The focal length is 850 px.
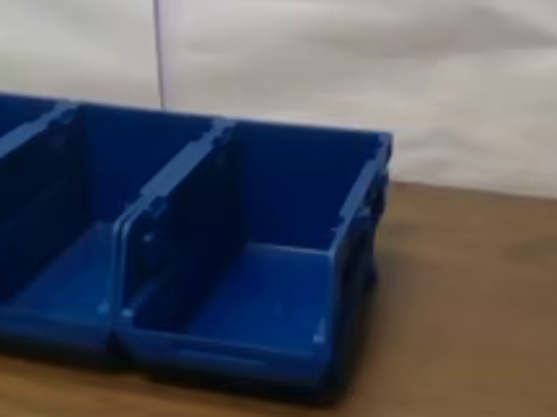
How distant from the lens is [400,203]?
0.581 meters

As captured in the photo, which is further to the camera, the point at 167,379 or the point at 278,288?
the point at 278,288

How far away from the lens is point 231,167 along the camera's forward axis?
0.471 meters

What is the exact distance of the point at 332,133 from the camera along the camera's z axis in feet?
1.537

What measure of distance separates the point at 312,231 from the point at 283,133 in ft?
0.198

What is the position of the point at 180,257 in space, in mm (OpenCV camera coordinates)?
(-47, 25, 420)

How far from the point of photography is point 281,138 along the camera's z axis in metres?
0.478

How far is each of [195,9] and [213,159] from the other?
0.179 meters

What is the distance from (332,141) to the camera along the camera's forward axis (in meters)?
0.471

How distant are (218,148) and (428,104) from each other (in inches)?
6.92

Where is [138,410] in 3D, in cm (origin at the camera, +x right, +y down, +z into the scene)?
(-6.2, 9.1, 38.3)

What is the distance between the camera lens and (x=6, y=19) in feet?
2.098

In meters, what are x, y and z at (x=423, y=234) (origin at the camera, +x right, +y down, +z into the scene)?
(0.094, 0.017, 0.540)

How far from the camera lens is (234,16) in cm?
58.0

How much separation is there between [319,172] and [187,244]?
9.5 centimetres

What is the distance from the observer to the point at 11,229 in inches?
17.75

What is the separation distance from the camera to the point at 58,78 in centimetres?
64.5

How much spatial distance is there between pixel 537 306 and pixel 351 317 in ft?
0.414

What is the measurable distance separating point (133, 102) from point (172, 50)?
0.053 m
